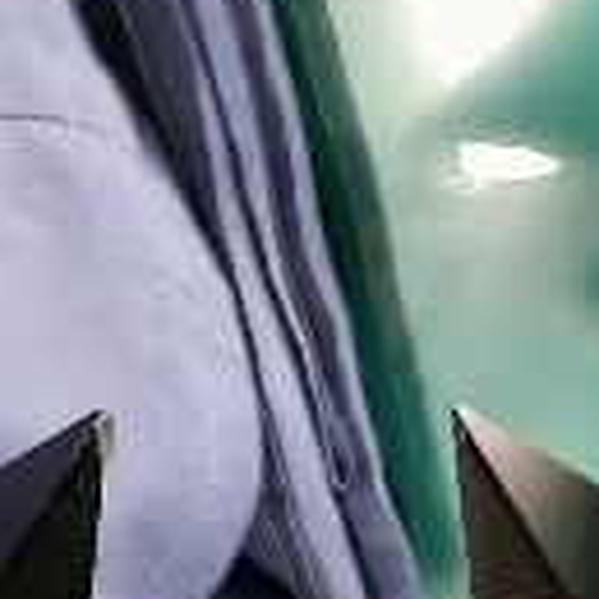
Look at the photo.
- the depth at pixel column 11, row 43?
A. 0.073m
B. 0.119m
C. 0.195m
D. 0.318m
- C. 0.195m
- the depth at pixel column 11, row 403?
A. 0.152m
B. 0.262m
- B. 0.262m
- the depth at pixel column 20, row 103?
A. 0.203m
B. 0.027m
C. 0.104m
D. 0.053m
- A. 0.203m
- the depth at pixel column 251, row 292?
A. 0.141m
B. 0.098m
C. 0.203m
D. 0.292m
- C. 0.203m
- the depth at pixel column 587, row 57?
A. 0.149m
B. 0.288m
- A. 0.149m
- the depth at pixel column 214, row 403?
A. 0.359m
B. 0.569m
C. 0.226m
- C. 0.226m
